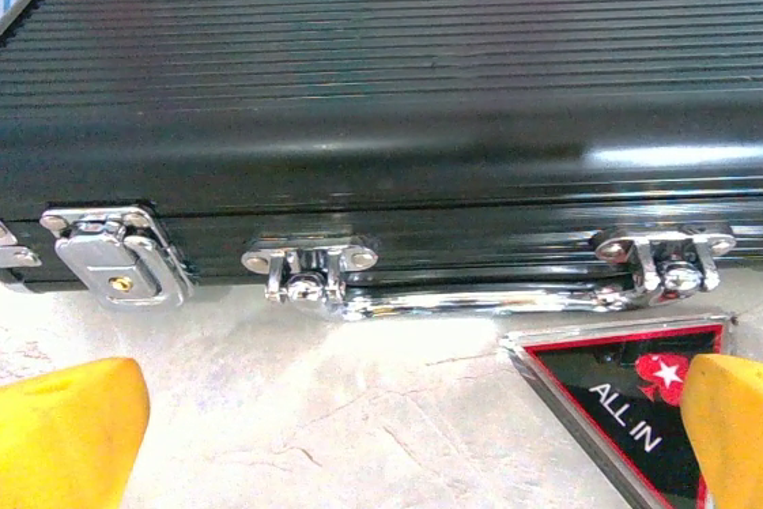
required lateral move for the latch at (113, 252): Left.
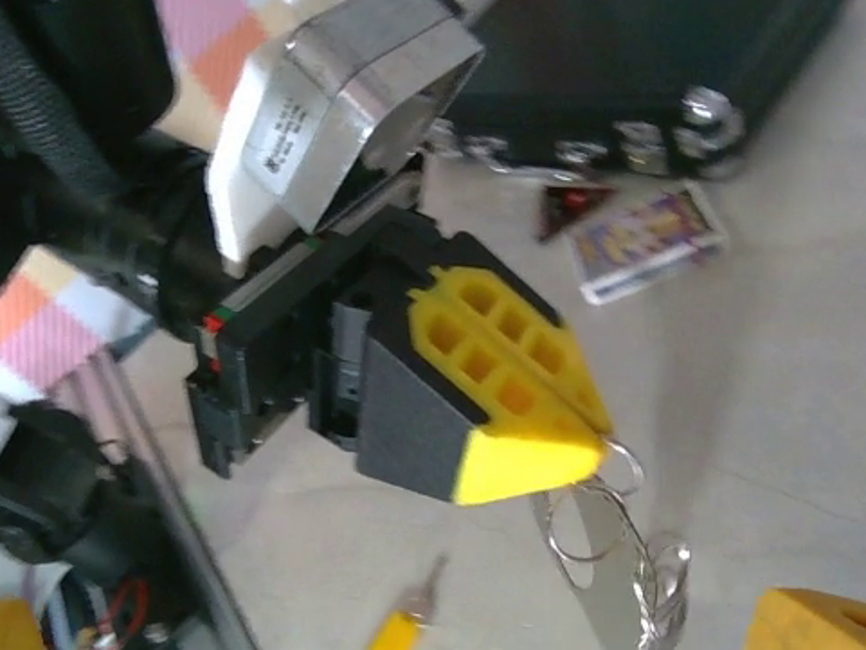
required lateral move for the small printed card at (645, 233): Right.
